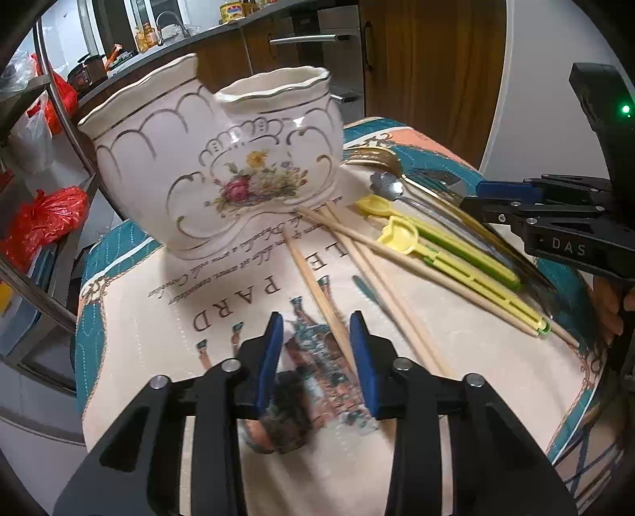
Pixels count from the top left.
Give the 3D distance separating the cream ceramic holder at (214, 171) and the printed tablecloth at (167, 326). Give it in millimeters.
Approximately 105 millimeters
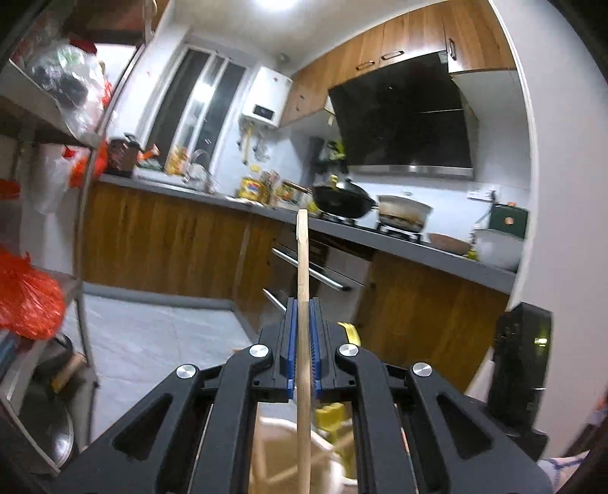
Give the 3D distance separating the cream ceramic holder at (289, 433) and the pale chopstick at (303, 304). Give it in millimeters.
Approximately 105 millimeters
